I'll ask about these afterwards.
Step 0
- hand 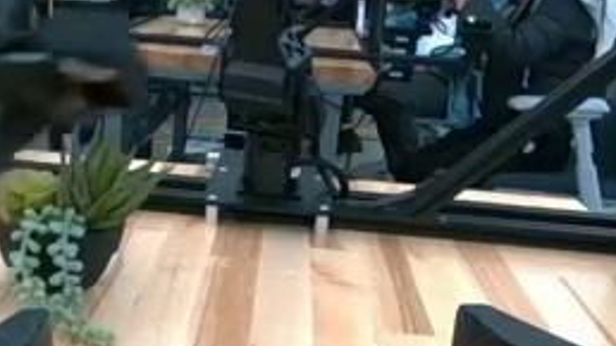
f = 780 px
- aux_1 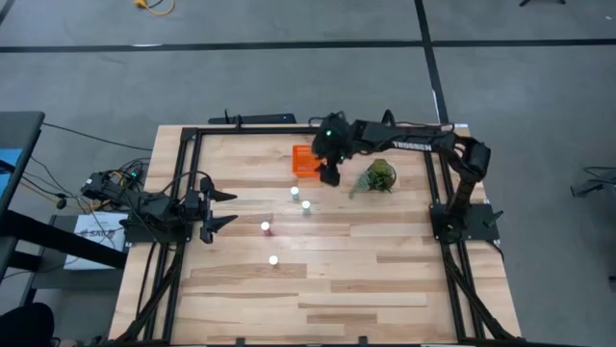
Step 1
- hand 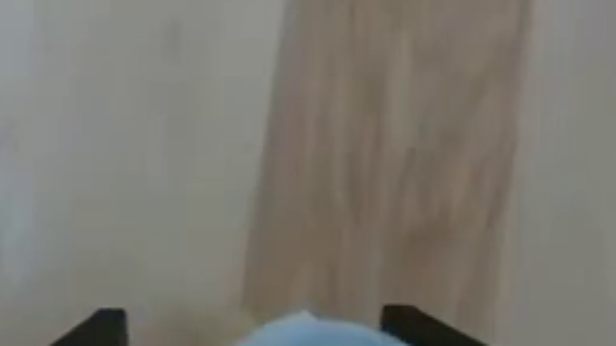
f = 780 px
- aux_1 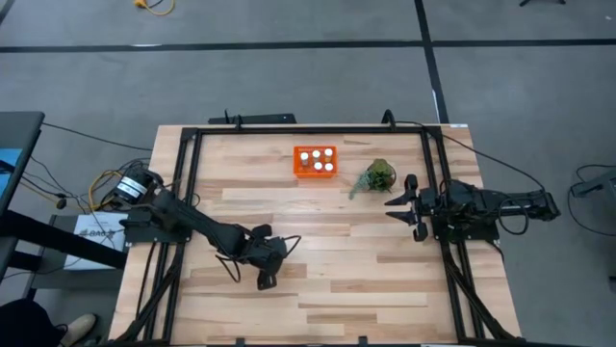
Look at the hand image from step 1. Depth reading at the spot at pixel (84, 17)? 0.137 m
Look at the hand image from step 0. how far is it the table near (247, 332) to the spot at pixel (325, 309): 0.077 m
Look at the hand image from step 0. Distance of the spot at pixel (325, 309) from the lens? 0.592 m
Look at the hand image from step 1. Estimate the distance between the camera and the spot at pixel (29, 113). 0.133 m
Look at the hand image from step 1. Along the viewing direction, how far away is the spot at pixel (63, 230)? 0.132 m
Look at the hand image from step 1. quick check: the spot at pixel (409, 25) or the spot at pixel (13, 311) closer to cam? The spot at pixel (13, 311)
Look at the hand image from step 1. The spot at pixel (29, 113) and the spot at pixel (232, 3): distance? 0.042 m
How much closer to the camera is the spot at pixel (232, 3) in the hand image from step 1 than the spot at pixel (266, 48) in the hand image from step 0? 0.536 m
